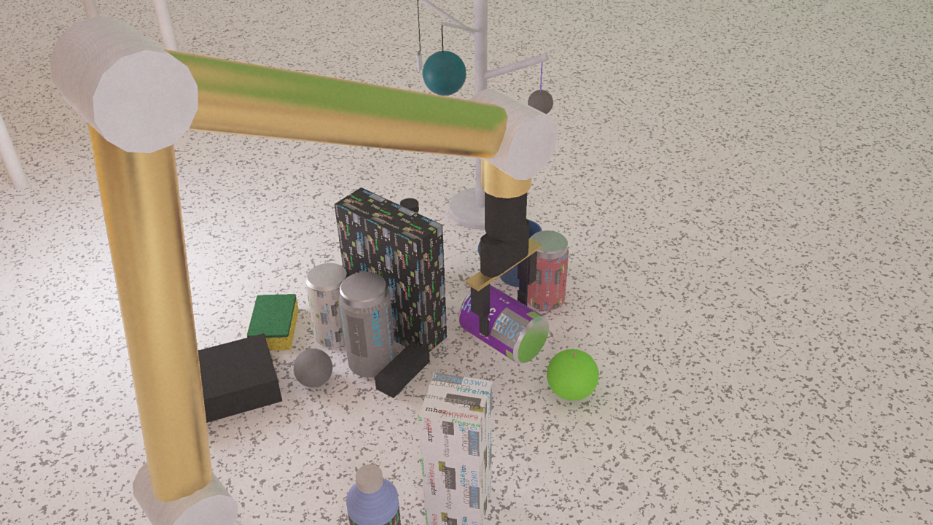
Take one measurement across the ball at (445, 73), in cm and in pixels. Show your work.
Actual size ≈ 6.4 cm
Opposite edges: (423, 73), (466, 73)
Size in pixels = 466 - 423 = 43 px
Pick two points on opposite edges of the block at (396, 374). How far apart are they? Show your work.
Actual size ≈ 9.5 cm
Opposite edges: (380, 391), (424, 347)
Size in pixels = √((424 - 380)² + (391 - 347)²) = 62 px
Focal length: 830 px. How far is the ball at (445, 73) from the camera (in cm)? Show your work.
Depth = focal length × actual size / size in pixels = 830 × 6.4 / 43 = 123.5 cm
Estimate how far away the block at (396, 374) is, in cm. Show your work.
Depth = focal length × actual size / size in pixels = 830 × 9.5 / 62 = 127.2 cm
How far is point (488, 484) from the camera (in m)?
1.045
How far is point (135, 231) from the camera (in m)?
0.689
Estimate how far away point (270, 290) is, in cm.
140.3
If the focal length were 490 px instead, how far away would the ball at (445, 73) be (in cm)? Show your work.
Depth = focal length × actual size / size in pixels = 490 × 6.4 / 43 = 72.9 cm
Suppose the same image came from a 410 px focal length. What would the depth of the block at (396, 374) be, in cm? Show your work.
Depth = focal length × actual size / size in pixels = 410 × 9.5 / 62 = 62.8 cm
